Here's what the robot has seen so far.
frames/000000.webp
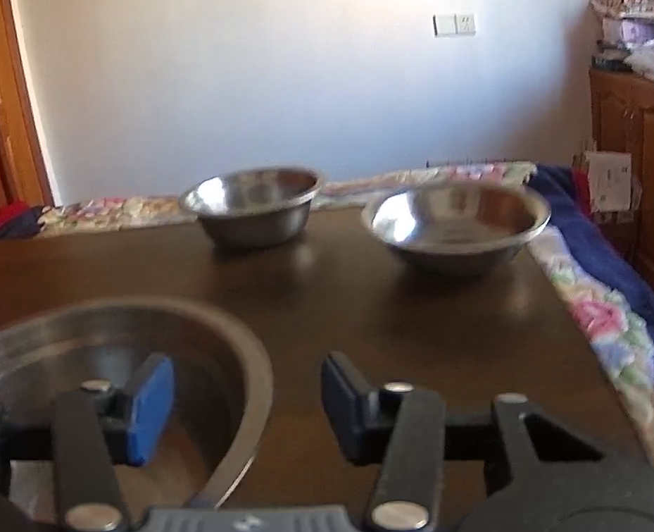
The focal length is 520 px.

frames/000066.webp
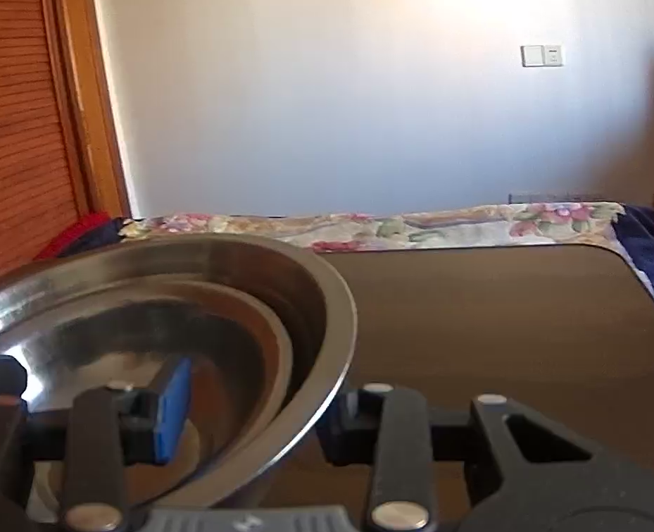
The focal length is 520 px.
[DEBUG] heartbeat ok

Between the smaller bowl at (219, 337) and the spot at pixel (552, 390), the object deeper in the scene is the spot at pixel (552, 390).
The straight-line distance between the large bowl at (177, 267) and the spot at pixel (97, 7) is 8 ft.
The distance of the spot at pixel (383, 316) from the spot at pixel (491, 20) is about 6 ft.
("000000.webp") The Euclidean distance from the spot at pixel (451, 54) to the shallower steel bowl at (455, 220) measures 6 ft.
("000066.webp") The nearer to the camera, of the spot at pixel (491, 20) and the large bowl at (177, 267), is the large bowl at (177, 267).
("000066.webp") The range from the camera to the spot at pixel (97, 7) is 7 ft.
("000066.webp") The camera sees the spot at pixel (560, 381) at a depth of 1 ft.
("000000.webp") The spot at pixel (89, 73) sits 7 ft from the camera.
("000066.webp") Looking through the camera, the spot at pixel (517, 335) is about 1 ft away.
